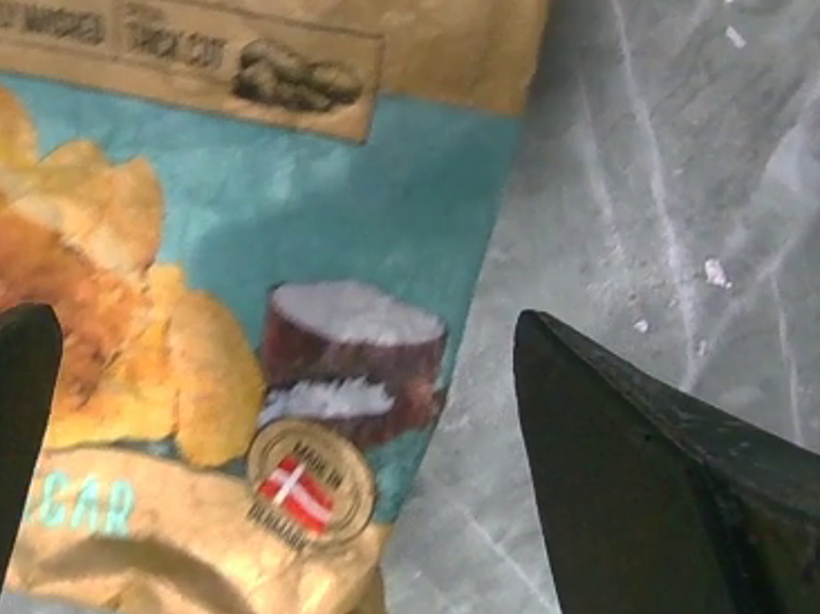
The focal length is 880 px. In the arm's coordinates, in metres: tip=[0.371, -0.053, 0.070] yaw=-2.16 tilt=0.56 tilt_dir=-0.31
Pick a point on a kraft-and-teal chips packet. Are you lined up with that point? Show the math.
Kraft-and-teal chips packet: pixel (119, 16)
Spot straight below the gripper: (346, 282)
Error right in the image ≈ -0.046 m
Error up in the image ≈ 0.049 m
Image right, in the arm's axes = (cos(yaw), sin(yaw)) = (cos(-2.16), sin(-2.16)) = (-0.556, -0.831)
Image up, in the arm's axes = (-sin(yaw), cos(yaw)) = (0.831, -0.556)
Move = error right × image right + error up × image up = -0.046 × (-0.556, -0.831) + 0.049 × (0.831, -0.556) = (0.066, 0.011) m
New position = tip + move = (0.371, -0.053) + (0.066, 0.011) = (0.437, -0.042) m
Length of the move = √(0.066² + 0.011²) = 0.067 m
Lined up (within 0.02 m)? 0.067 ≥ 0.02, so no
